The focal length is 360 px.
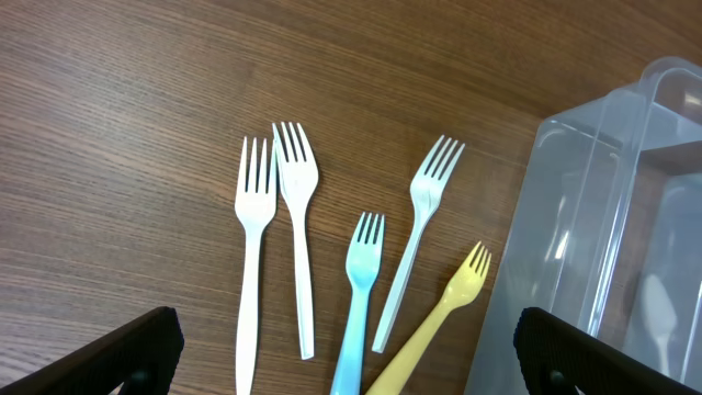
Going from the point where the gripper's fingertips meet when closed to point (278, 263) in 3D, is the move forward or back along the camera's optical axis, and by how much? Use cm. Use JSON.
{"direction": "forward", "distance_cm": 15.3}

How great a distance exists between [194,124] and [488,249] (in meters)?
0.240

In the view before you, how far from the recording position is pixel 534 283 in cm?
29.6

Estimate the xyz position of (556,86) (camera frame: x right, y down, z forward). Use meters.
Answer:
(0.179, -0.098, 0.308)

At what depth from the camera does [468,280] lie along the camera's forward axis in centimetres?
27.2

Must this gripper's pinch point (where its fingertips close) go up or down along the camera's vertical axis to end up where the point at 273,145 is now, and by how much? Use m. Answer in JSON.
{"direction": "up", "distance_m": 0.070}

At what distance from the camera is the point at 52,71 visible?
0.218m

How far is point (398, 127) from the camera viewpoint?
0.272 meters

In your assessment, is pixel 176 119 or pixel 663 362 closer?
pixel 176 119

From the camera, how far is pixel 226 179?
9.50 inches

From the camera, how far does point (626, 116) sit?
0.217 meters

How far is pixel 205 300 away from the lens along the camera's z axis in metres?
0.236

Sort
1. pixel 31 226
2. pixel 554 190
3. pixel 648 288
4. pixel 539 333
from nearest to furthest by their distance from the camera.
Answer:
pixel 539 333, pixel 31 226, pixel 554 190, pixel 648 288

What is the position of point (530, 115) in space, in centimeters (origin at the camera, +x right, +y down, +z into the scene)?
(15.2, -7.0, 30.0)

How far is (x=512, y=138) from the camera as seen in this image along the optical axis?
296mm

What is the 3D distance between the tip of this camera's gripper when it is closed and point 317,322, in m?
0.169

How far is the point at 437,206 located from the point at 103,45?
252 millimetres

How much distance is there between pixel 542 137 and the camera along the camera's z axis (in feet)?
0.991

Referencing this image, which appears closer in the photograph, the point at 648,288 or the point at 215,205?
the point at 215,205

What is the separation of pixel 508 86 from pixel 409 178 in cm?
11.9

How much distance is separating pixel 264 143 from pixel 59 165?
0.411ft

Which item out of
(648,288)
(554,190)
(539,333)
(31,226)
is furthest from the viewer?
(648,288)

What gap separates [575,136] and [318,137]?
19.7 cm

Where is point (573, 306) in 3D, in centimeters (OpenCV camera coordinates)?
(13.1, 6.4, 20.9)

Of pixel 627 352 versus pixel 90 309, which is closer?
pixel 90 309

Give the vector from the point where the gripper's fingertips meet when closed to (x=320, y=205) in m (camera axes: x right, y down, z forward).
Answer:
(-0.021, -0.029, 0.161)
